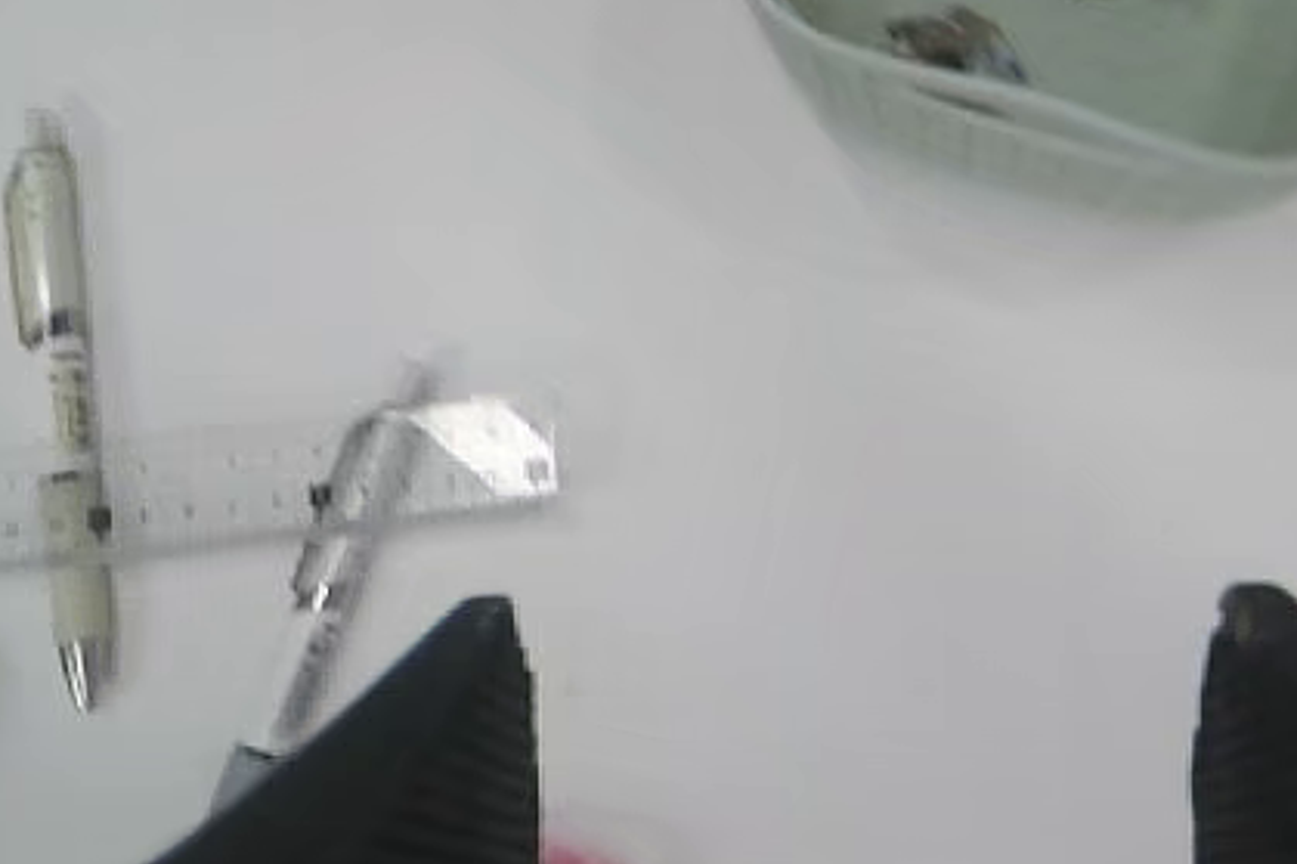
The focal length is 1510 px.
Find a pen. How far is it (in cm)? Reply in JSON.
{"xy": [44, 218], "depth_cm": 37.5}
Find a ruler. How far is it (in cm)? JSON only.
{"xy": [218, 484], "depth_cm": 35.6}
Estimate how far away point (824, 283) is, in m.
0.375
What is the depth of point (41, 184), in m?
0.377
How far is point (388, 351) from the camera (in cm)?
37.2
